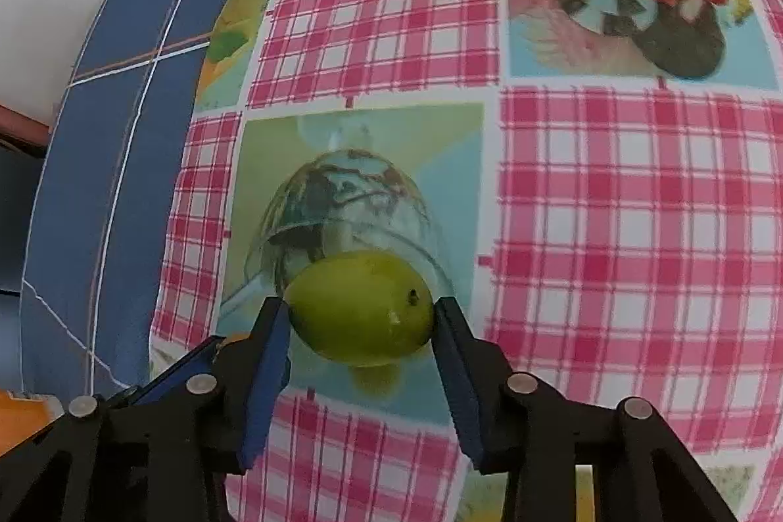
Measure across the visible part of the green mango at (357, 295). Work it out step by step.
Real size ≈ 3.7 cm
Edge pixels: (353, 251), (365, 368)
Apparent size = √((365 − 353)² + (368 − 251)²) = 118 px
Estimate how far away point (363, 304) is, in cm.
11.1
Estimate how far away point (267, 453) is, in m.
0.150
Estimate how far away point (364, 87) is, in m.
0.163
